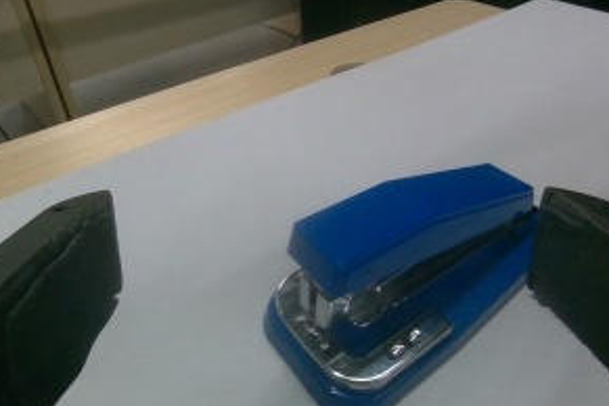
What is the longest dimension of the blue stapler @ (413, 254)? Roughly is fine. 12 centimetres
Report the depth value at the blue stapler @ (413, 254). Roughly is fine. 14 centimetres
